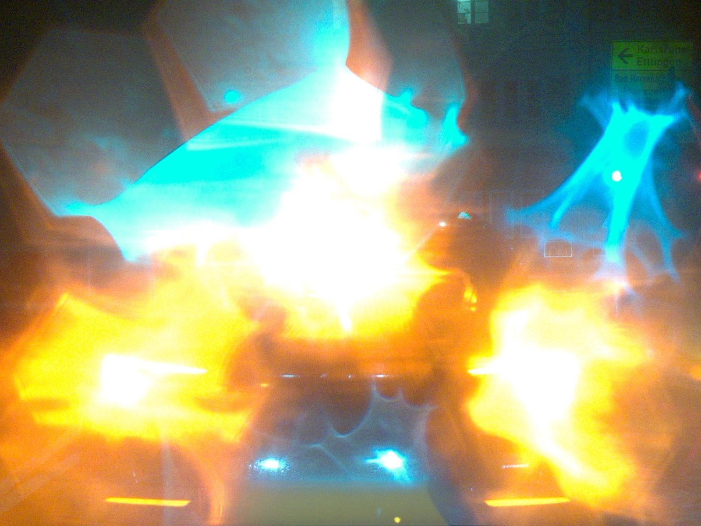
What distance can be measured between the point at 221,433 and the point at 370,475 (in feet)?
1.61

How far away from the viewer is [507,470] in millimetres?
4691

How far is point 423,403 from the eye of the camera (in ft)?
15.5

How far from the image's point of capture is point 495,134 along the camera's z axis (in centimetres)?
4872

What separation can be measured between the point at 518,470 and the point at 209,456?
97 centimetres

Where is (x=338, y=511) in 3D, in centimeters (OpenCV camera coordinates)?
(-4, 76, 465)

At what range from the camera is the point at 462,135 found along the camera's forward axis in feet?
161

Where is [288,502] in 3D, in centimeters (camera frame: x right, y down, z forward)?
(-20, 75, 472)

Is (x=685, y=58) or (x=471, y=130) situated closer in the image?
(x=685, y=58)

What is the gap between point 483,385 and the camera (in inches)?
186

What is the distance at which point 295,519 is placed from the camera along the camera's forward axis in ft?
15.2

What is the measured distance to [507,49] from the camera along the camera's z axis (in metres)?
48.7

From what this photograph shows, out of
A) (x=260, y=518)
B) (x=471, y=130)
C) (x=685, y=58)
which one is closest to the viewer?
(x=260, y=518)

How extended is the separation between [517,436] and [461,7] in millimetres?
45189

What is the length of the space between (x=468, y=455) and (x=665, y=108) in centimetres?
2247

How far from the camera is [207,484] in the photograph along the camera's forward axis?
4745mm

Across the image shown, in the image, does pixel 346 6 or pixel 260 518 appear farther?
pixel 346 6

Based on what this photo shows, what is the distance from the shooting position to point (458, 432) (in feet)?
15.4

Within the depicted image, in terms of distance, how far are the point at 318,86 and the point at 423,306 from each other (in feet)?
150

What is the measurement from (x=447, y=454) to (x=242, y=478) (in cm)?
65

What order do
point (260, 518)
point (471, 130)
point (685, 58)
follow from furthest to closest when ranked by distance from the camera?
point (471, 130), point (685, 58), point (260, 518)

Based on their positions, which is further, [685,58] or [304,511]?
[685,58]

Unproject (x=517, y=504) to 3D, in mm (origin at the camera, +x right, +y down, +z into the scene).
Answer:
(526, 755, 4730)
